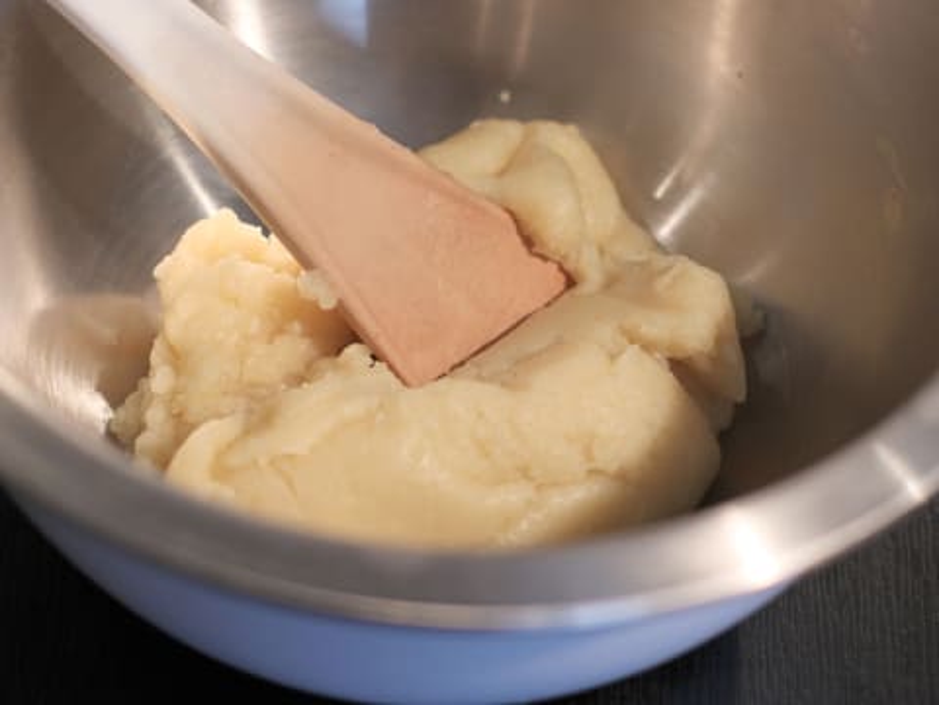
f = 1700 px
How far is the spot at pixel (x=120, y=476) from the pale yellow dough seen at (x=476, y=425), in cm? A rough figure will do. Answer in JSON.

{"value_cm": 11}

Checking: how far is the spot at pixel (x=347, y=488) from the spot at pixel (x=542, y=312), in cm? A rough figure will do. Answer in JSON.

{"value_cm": 9}

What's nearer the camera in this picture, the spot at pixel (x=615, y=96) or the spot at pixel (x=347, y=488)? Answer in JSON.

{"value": "spot at pixel (x=347, y=488)"}

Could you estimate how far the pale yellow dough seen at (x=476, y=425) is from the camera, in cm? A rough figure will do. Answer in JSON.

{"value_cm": 39}

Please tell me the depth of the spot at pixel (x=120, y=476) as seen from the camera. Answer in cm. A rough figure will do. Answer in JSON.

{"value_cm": 31}

